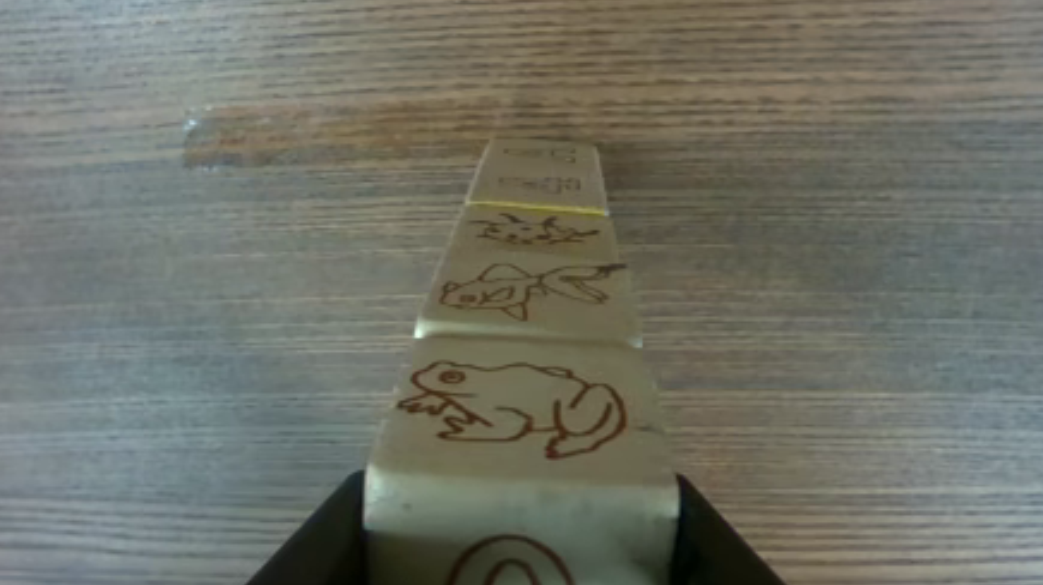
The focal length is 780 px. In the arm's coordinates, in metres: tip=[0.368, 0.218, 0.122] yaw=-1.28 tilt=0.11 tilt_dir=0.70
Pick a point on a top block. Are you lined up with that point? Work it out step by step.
Top block: at (535, 173)
Where the gripper would land: (518, 508)
Offset right in the image ≈ -0.001 m
Offset up in the image ≈ 0.016 m
Image right, in the arm's axes = (cos(yaw), sin(yaw)) = (cos(-1.28), sin(-1.28)) = (0.287, -0.958)
Image up, in the arm's axes = (-sin(yaw), cos(yaw)) = (0.958, 0.287)
Move = offset right × image right + offset up × image up = -0.001 × (0.287, -0.958) + 0.016 × (0.958, 0.287) = (0.015, 0.006) m
New position = tip + move = (0.368, 0.218) + (0.015, 0.006) = (0.383, 0.224) m
Distance to move = √(0.015² + 0.006²) = 0.016 m
Lined up (within 0.02 m)? 0.016 < 0.02, so yes
